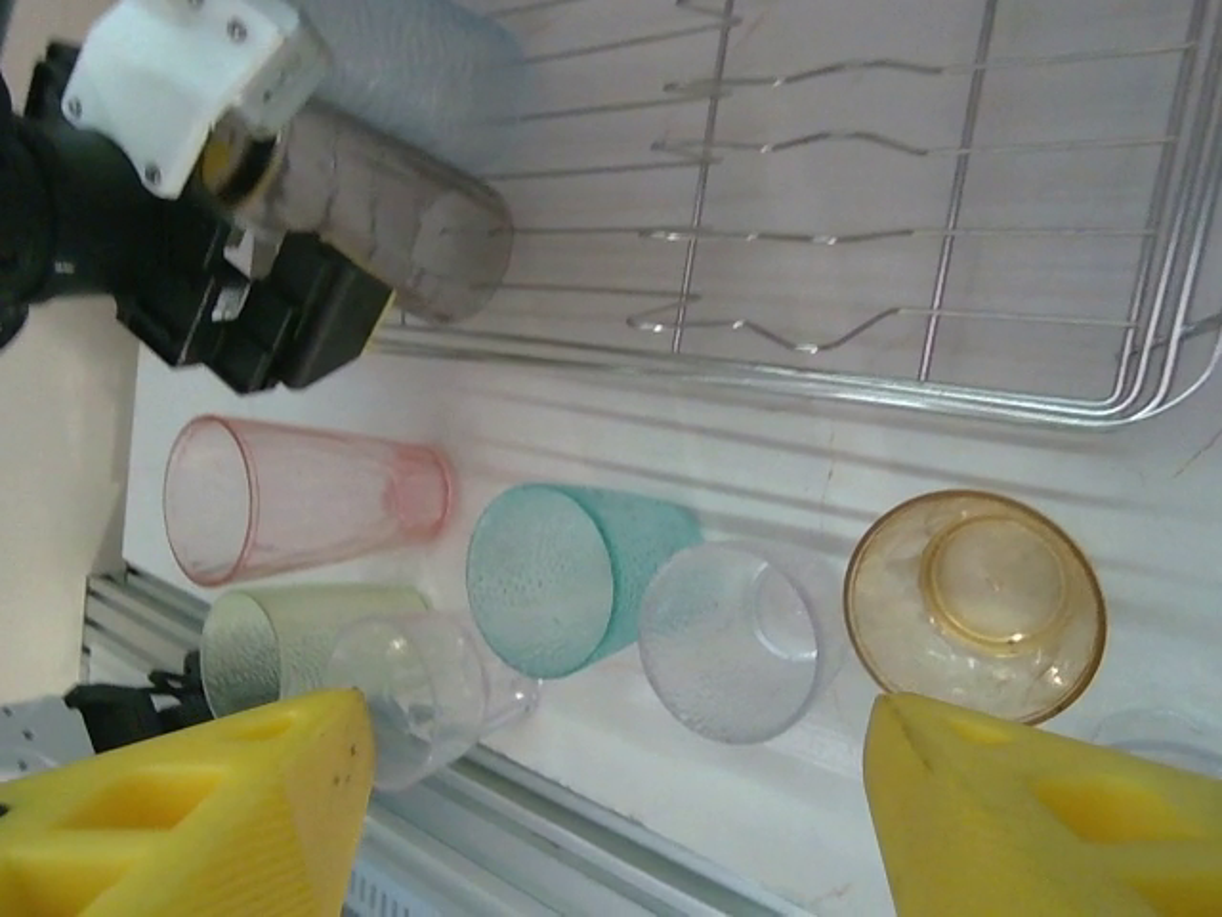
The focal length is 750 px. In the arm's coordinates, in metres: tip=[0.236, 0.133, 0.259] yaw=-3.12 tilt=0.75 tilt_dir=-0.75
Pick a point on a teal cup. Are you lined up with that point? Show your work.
Teal cup: pixel (562, 558)
Where the gripper would land, going straight down: (954, 562)
Gap right in the image ≈ -0.125 m
Gap up in the image ≈ 0.001 m
Image right, in the arm's axes = (cos(yaw), sin(yaw)) = (cos(-3.12), sin(-3.12)) = (-1.000, -0.022)
Image up, in the arm's axes = (-sin(yaw), cos(yaw)) = (0.022, -1.000)
Move = gap right · image right + gap up · image up = -0.125 · (-1.000, -0.022) + 0.001 · (0.022, -1.000) = (0.125, 0.002) m
New position = tip + move = (0.236, 0.133) + (0.125, 0.002) = (0.361, 0.135) m
Distance to move = √(0.125² + 0.002²) = 0.125 m
Lined up (within 0.02 m)? 0.125 ≥ 0.02, so no
